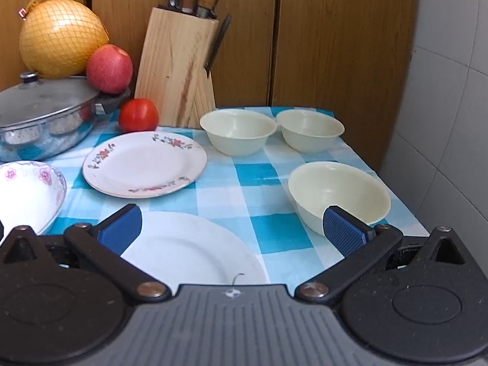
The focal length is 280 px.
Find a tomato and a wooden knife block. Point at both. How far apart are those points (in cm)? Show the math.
Tomato: pixel (137, 115), depth ≈ 43.4 cm
Wooden knife block: pixel (173, 78), depth ≈ 46.5 cm
Offset across the image ≈ 8.4 cm
Depth offset = 46.5 - 43.4 = 3.1 cm
Distance = √(offset across the image² + depth offset²) = √(8.4² + 3.1²) = 9.0 cm
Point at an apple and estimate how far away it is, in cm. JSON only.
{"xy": [109, 70], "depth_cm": 39.6}
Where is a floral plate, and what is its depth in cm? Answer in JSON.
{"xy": [141, 164], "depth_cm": 38.0}
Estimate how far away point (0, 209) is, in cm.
24.7
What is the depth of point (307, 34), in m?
0.538
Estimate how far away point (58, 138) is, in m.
0.353
